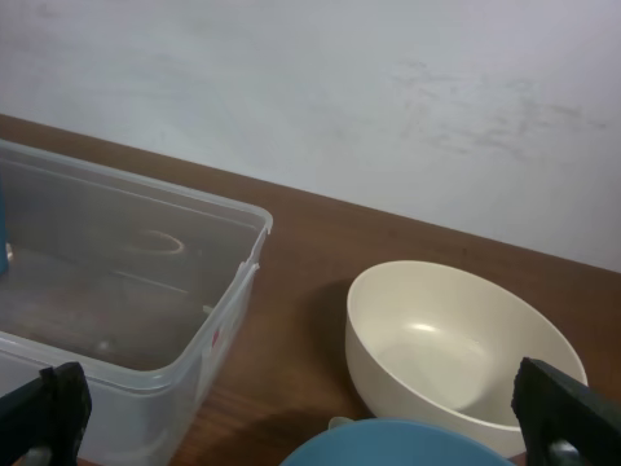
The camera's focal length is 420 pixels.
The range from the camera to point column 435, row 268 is 37.7 centimetres.
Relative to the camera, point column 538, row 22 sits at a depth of 49.0 centimetres.
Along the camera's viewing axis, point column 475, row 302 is 37.5 centimetres out.
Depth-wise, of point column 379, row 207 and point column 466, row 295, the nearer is point column 466, row 295.
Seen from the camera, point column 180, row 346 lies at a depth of 32.4 centimetres.
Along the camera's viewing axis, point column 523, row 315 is 35.1 centimetres out.
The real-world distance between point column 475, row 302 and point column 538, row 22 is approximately 34.5 centimetres.
